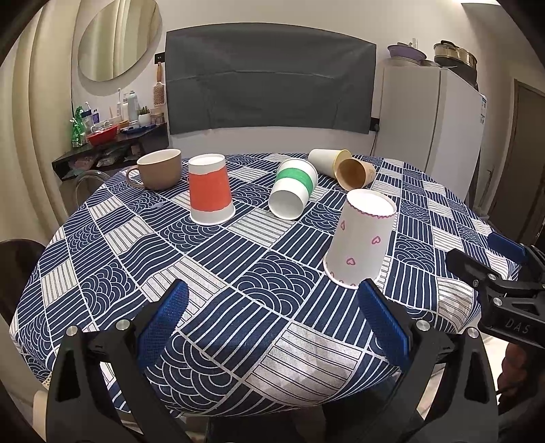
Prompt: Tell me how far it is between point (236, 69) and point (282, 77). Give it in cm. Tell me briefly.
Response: Around 24.1 cm.

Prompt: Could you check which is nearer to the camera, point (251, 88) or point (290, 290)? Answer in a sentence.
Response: The nearer one is point (290, 290).

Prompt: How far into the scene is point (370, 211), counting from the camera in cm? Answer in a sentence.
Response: I'd say 17.2 cm.

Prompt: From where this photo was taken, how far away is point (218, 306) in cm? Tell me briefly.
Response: Roughly 18.8 cm from the viewpoint.

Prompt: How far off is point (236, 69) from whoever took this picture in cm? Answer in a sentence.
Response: It's roughly 83.6 cm from the lens.

